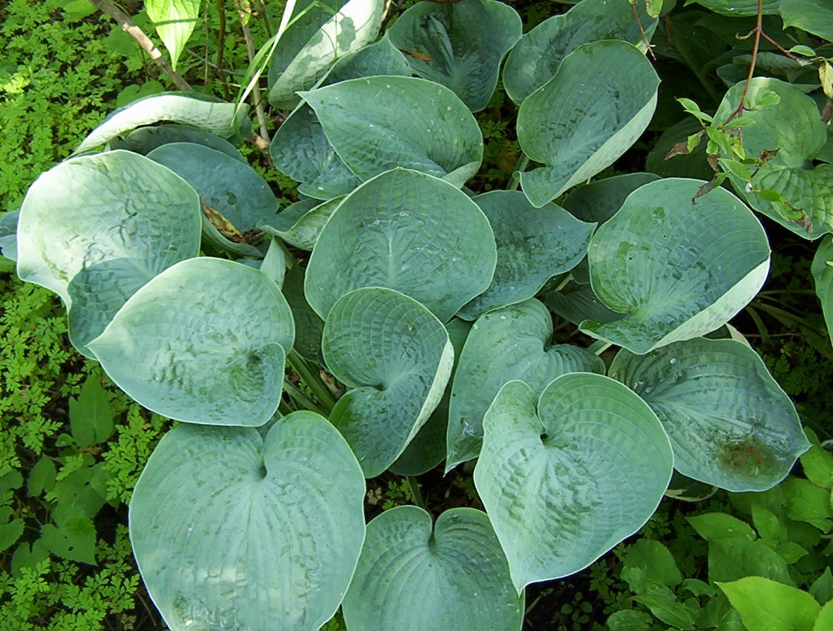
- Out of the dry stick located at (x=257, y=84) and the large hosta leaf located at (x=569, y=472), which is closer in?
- the large hosta leaf
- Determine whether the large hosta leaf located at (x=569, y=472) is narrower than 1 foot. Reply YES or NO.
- YES
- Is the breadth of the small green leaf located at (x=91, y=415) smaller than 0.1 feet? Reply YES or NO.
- NO
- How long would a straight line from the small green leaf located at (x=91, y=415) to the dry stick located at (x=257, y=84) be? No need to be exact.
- 2 feet
